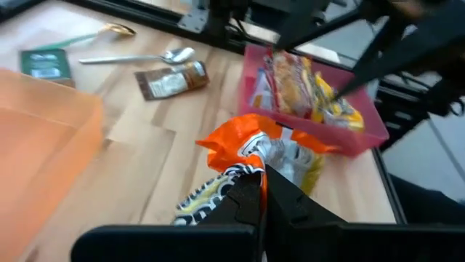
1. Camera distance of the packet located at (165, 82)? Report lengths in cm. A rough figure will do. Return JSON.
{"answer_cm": 42}
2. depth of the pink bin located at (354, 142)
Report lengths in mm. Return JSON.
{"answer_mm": 385}
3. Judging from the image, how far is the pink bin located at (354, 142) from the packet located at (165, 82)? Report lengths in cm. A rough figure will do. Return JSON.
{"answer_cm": 34}
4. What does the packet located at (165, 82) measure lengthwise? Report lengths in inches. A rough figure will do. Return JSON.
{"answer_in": 5}
